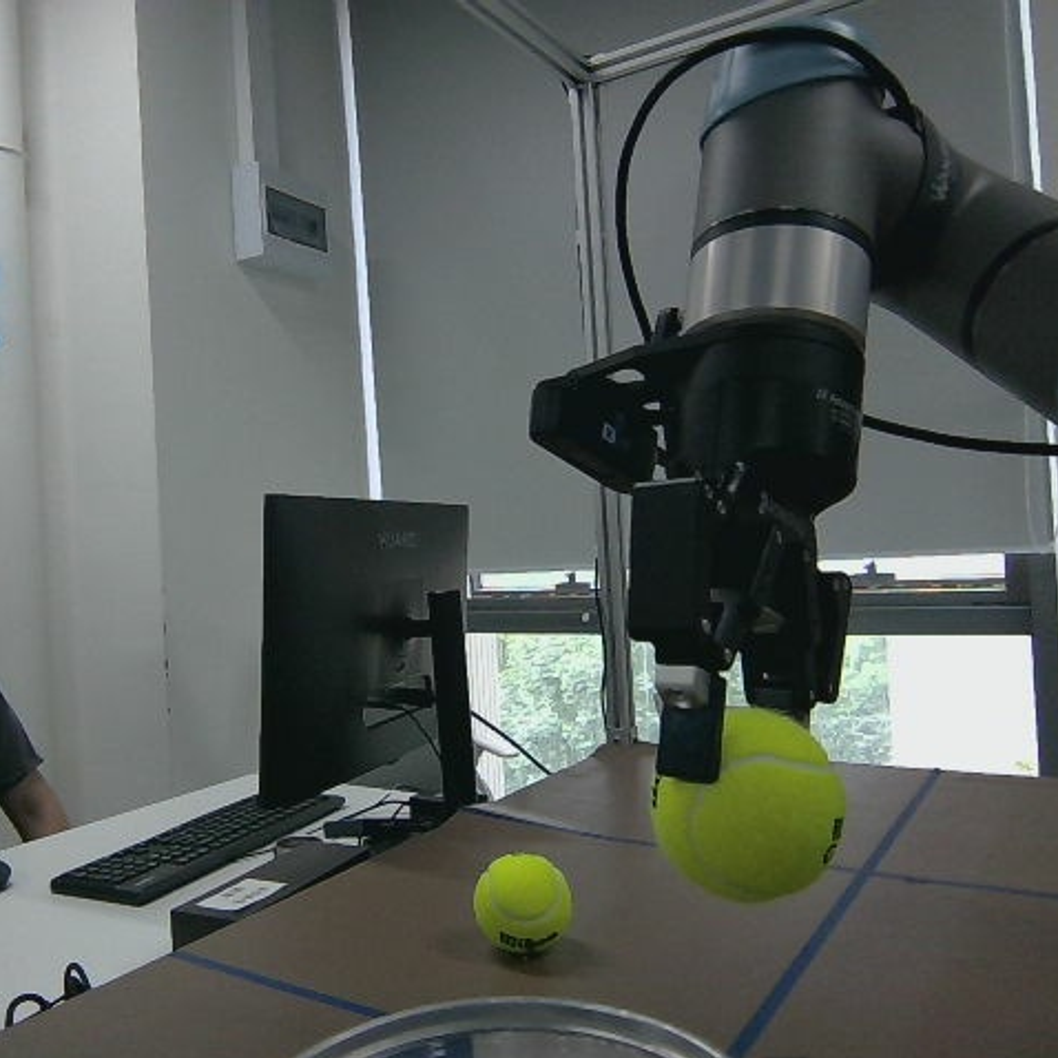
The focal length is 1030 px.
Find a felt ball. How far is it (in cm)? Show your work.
Position in the image: (753, 835)
Edges: (688, 876), (820, 748)
Span in the image = sqrt((820 - 688)^2 + (876 - 748)^2) = 184 px
Real span: about 6.4 cm
Distance from the camera = focal length * real span / span in the image = 1030 * 6.4 / 184 = 35.8 cm
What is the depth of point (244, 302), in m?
2.559
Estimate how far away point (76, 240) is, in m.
2.413
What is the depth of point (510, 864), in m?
0.724
